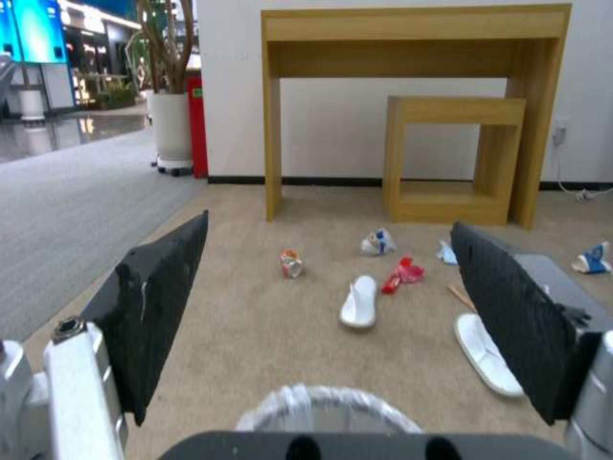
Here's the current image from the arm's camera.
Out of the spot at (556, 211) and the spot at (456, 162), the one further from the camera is the spot at (456, 162).
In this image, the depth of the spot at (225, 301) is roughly 1.02 m.
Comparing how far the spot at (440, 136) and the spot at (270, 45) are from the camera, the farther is the spot at (440, 136).
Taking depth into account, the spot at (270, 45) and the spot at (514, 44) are 1.26 m apart.
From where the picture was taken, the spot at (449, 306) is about 0.99 m away.
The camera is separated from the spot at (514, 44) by 1.60 m.
